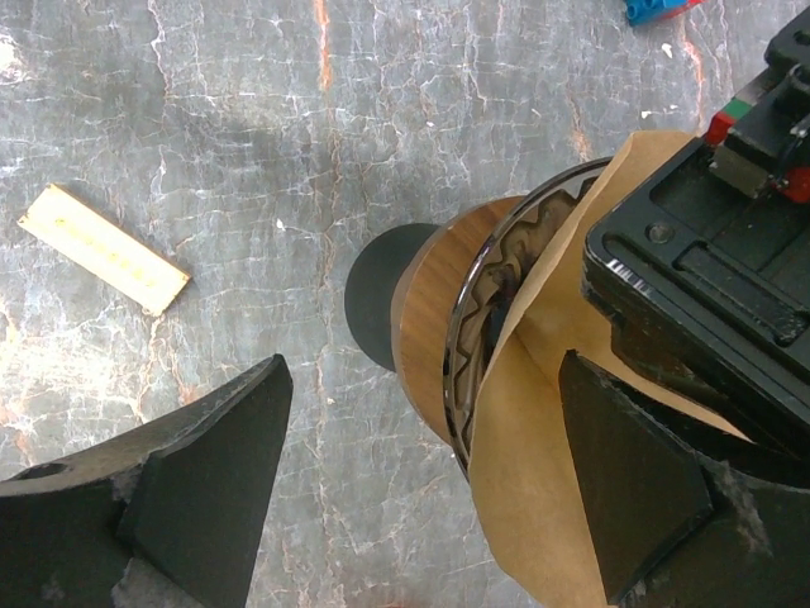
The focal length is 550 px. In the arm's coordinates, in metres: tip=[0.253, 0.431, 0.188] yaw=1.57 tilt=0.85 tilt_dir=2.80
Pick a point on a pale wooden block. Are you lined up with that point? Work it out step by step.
Pale wooden block: at (58, 221)
Where the gripper would land if lowered straight down: (319, 306)
Offset right in the image ≈ -0.123 m
Offset up in the image ≈ 0.047 m
Image right, in the arm's axes = (cos(yaw), sin(yaw)) = (cos(1.57), sin(1.57)) = (0.001, 1.000)
Image up, in the arm's axes = (-sin(yaw), cos(yaw)) = (-1.000, 0.001)
Move = offset right × image right + offset up × image up = -0.123 × (0.001, 1.000) + 0.047 × (-1.000, 0.001) = (-0.047, -0.123) m
New position = tip + move = (0.253, 0.431) + (-0.047, -0.123) = (0.206, 0.308) m
Distance to move = √((-0.047)² + (-0.123)²) = 0.132 m
Lined up (within 0.02 m)? 0.132 ≥ 0.02, so no
